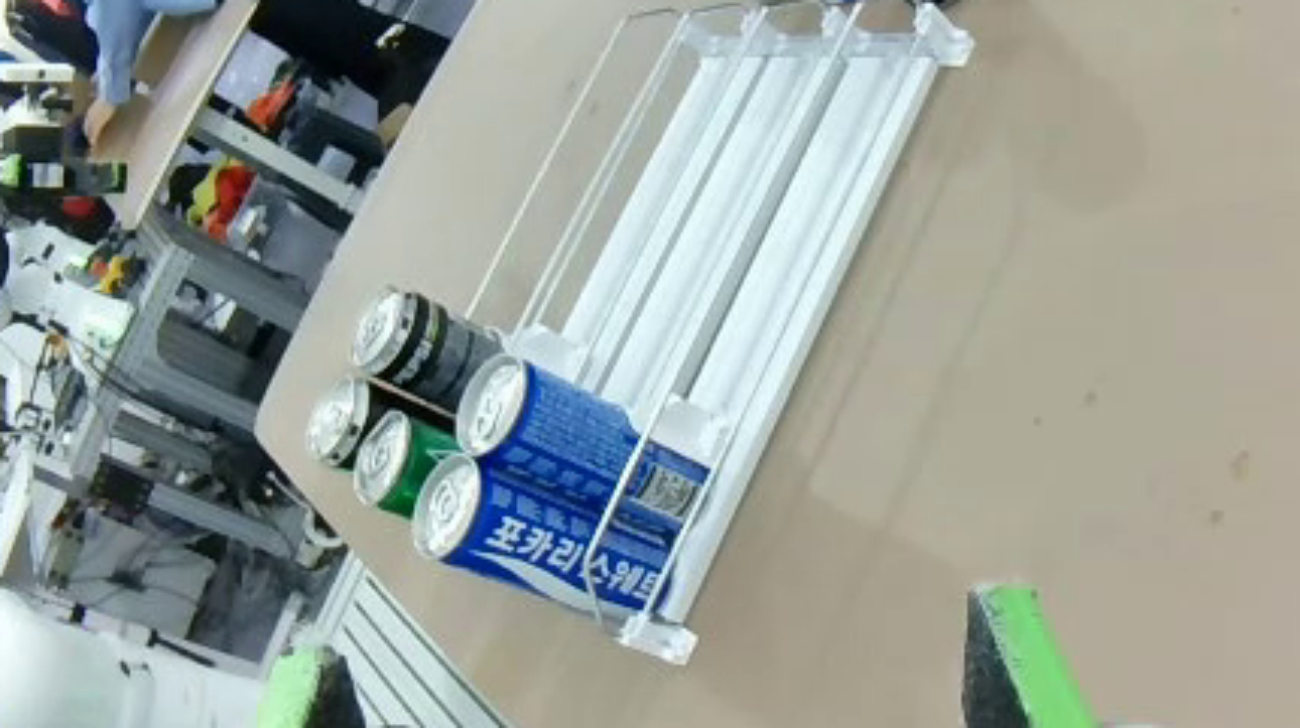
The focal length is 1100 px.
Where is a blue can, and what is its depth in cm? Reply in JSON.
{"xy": [509, 530], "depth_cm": 49.8}
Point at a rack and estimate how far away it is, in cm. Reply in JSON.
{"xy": [684, 270], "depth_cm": 68.1}
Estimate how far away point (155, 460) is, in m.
2.722
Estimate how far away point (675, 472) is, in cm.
55.6
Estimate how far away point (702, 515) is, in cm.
57.6
